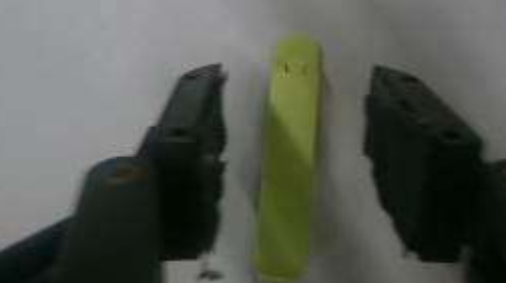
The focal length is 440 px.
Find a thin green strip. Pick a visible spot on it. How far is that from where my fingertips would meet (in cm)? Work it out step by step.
Where the fingertips would meet: at (286, 103), depth ≈ 11.2 cm
Thin green strip: at (290, 161), depth ≈ 11.6 cm
Ahead = object depth - fingertip depth = 11.6 - 11.2 = 0.4 cm
Right of the fingertips ≈ 0.1 cm
Down from the fingertips ≈ 1.6 cm
Total distance = √(ahead² + right² + down²) = √(0.4² + 0.1² + 1.6²) = 1.7 cm
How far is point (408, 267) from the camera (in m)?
0.117
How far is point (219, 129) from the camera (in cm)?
9.3
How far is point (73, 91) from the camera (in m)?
0.131
